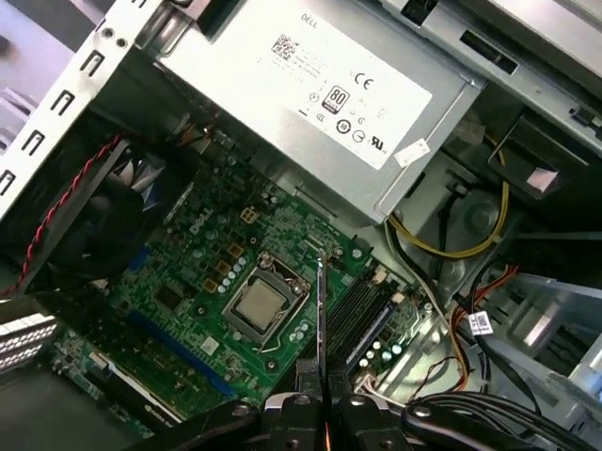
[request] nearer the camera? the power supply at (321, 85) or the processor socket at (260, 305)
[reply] Should be the power supply.
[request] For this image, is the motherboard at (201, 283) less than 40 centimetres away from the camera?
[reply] Yes
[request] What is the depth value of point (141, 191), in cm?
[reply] Depth: 23.2 centimetres.
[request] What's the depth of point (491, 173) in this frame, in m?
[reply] Estimated at 0.290 metres.
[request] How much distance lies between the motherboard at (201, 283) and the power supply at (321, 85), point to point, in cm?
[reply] I get 20.6 centimetres.
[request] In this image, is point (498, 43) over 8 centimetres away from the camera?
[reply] Yes
